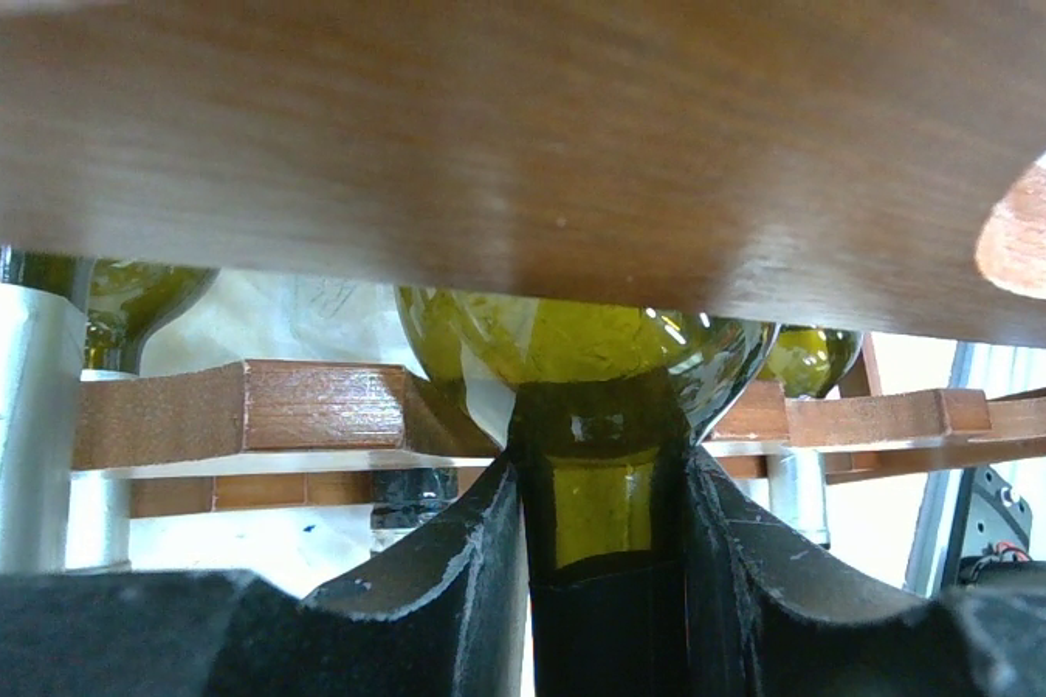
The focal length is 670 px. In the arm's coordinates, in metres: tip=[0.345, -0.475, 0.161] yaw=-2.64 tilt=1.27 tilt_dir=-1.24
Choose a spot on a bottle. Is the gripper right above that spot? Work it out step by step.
Bottle: pixel (595, 386)
Spot straight below the gripper: (604, 458)
Error right in the image ≈ -0.023 m
Error up in the image ≈ 0.000 m
Image right, in the arm's axes = (cos(yaw), sin(yaw)) = (cos(-2.64), sin(-2.64)) = (-0.877, -0.481)
Image up, in the arm's axes = (-sin(yaw), cos(yaw)) = (0.481, -0.877)
Move = error right · image right + error up · image up = -0.023 · (-0.877, -0.481) + 0.000 · (0.481, -0.877) = (0.020, 0.011) m
New position = tip + move = (0.345, -0.475) + (0.020, 0.011) = (0.365, -0.464) m
Length of the move = √(0.020² + 0.011²) = 0.023 m
Lined up (within 0.02 m)? 0.023 ≥ 0.02, so no
